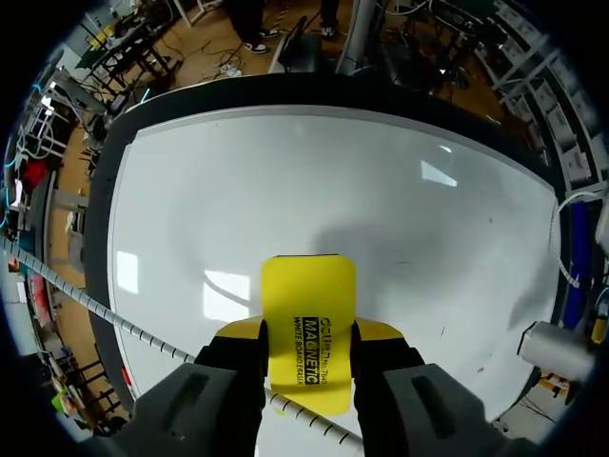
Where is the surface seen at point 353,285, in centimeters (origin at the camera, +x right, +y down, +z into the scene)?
(2.1, 2.5, 9.4)

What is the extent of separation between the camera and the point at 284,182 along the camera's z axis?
0.18 meters

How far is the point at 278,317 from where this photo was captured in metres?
0.09

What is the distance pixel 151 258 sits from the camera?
7.08 inches

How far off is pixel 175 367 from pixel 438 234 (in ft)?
1.14

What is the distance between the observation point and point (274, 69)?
696mm

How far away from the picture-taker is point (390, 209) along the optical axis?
18.0 cm

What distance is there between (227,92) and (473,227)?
346 mm

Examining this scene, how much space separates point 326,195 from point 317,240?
42 millimetres

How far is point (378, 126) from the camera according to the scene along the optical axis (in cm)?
18.7

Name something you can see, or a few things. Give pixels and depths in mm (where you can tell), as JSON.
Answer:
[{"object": "whiteboard", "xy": [286, 190], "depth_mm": 183}, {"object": "probe", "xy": [557, 347]}, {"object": "eraser", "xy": [306, 325], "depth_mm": 90}]

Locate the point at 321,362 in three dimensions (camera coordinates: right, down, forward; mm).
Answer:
(6, 66, 88)

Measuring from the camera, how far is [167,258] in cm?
18.0

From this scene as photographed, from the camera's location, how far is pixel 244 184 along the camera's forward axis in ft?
0.60

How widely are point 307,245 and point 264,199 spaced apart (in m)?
0.06

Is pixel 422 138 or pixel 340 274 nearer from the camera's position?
pixel 340 274

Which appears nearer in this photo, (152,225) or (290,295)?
(290,295)
